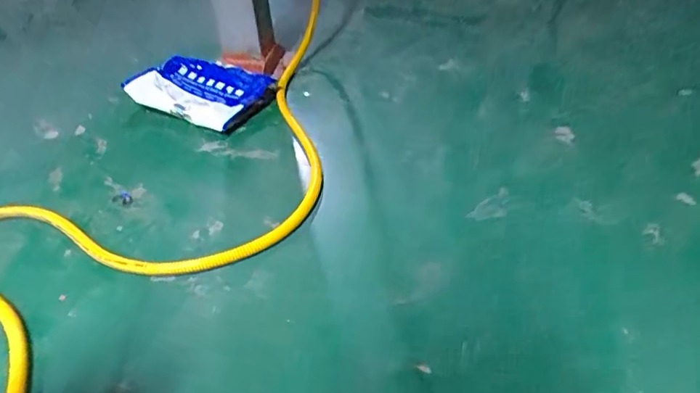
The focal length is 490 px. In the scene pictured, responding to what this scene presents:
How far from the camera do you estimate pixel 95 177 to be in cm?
92.3

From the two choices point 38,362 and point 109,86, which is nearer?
point 38,362

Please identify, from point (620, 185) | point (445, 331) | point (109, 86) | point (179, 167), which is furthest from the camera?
point (109, 86)

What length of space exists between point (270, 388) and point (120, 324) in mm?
219

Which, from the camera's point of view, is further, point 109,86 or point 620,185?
point 109,86

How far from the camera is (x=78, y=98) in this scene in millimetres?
1096

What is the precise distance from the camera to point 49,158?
996mm

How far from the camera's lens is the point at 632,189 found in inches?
30.19

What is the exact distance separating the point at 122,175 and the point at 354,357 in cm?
60.2

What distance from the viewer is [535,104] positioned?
34.57 inches

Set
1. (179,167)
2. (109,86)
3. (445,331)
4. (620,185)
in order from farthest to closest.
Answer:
1. (109,86)
2. (179,167)
3. (620,185)
4. (445,331)

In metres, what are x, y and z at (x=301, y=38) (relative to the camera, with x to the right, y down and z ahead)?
(-0.118, -0.388, 1.194)

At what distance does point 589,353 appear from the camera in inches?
21.26

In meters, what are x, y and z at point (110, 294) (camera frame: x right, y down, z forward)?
(-0.327, 0.133, 0.665)

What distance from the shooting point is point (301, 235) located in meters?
0.754

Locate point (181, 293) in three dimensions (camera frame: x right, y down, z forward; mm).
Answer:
(-230, 132, 667)

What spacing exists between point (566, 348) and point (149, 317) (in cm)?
50.9

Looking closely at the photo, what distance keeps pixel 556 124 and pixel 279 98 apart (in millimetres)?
557

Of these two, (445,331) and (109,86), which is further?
(109,86)

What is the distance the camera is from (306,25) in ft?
3.808

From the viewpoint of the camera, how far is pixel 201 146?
94.4 centimetres

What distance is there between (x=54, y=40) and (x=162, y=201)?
24.94 inches

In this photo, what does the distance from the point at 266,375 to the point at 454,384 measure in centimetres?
22.2
